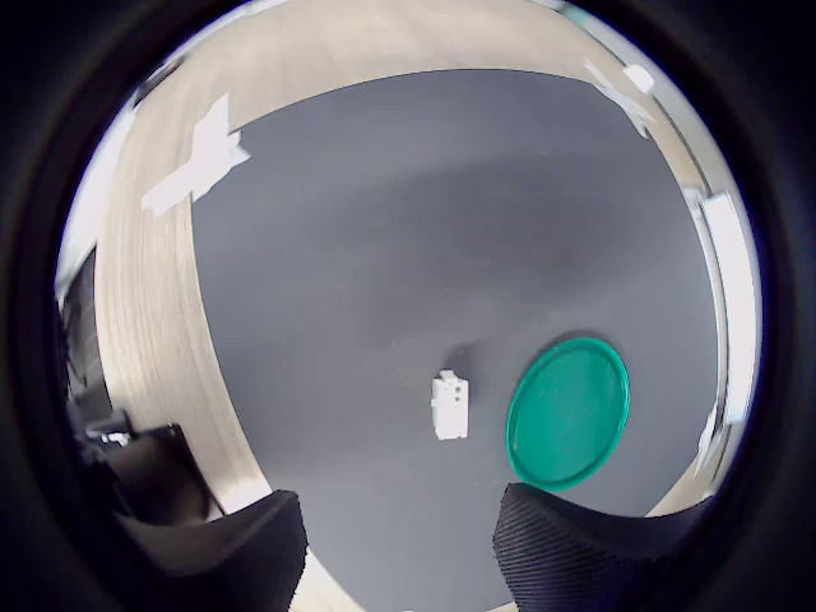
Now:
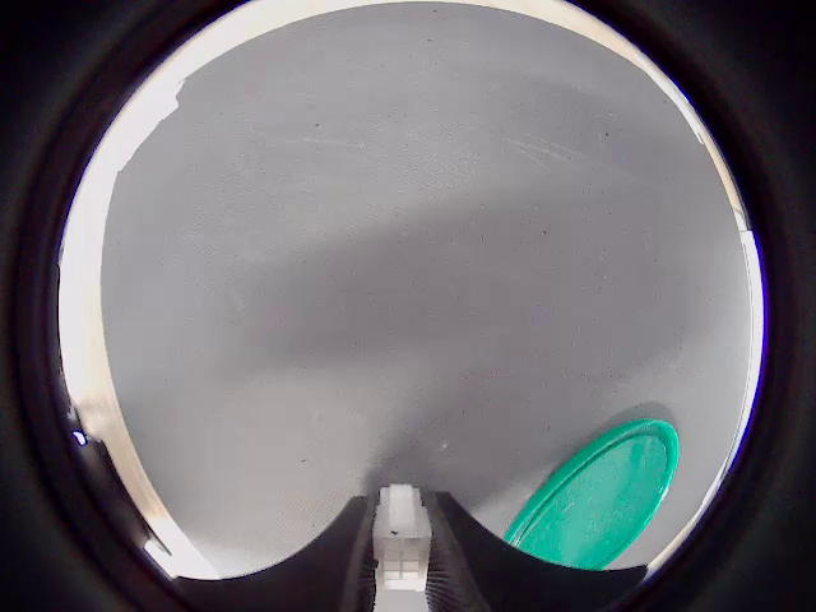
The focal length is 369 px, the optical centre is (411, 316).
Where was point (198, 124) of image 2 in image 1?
[283, 175]
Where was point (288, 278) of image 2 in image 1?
[374, 271]
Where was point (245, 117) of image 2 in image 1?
[324, 177]
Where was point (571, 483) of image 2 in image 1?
[540, 377]
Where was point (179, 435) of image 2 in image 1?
[293, 377]
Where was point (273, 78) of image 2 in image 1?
[334, 148]
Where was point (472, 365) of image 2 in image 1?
[470, 306]
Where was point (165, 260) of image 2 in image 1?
[282, 265]
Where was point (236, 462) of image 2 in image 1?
[341, 383]
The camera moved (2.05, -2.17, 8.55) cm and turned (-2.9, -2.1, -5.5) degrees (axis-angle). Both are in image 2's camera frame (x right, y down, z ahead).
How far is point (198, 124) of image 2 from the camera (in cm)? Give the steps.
In image 1: (283, 175)
Lens distortion: too large to triangulate
Estimated depth ≈ 7.7 cm
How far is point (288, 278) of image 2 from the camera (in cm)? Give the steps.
In image 1: (374, 271)
Lens distortion: too large to triangulate
Estimated depth ≈ 8.1 cm
